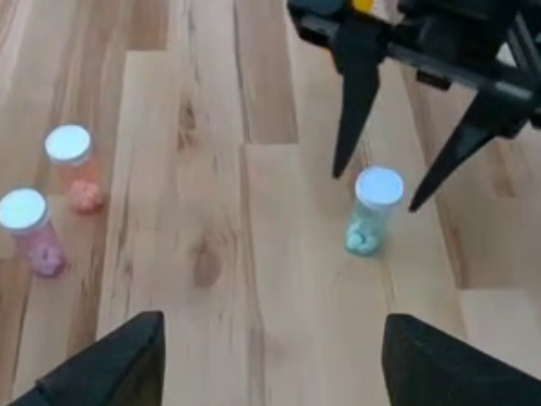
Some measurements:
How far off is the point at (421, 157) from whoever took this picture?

43.6 cm

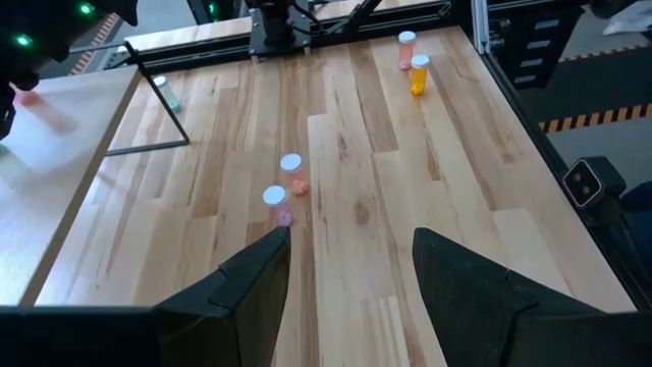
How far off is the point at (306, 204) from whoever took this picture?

44.6 cm

